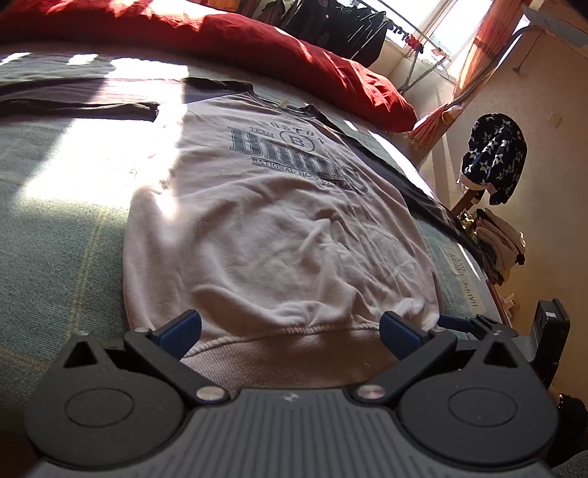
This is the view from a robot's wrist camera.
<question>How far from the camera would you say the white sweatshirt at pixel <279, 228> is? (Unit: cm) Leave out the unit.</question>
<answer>27.1</answer>
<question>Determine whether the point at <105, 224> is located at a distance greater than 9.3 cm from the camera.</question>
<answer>yep</answer>
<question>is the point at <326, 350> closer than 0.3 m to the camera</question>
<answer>yep</answer>
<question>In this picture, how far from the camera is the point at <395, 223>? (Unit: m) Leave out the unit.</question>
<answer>0.407</answer>
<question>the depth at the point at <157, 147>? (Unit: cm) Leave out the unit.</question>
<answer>25.3</answer>
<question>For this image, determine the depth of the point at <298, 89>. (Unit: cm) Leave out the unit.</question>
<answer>74.3</answer>
